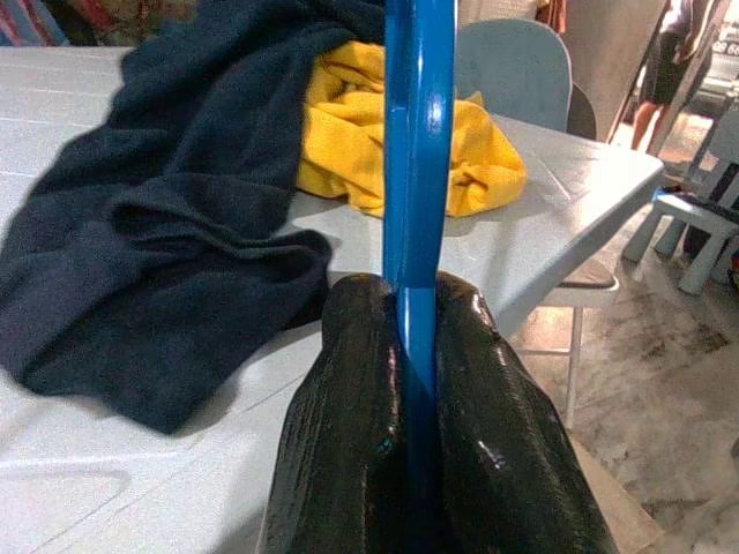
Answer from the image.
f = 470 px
A string stretched from the point at column 173, row 279 to the point at column 181, row 95 would measure 5.8 in.
From where the picture was taken, the point at column 181, row 95 is about 11.2 in away.
Of the point at column 415, row 480 and the point at column 171, row 461, the one nearer the lens is the point at column 415, row 480.
The camera is separated from the point at column 231, row 151 by 11.1 in.
distance from the point at column 206, row 97 to the point at column 415, row 480 is roughly 11.0 in
The direct distance between the point at column 252, row 435 and the point at column 231, row 151 works out to 7.3 in.
Seen from the camera, the point at column 206, row 97 lies at a depth of 11.3 in.
Measured from the camera, the point at column 173, row 279 is 7.6 in away.
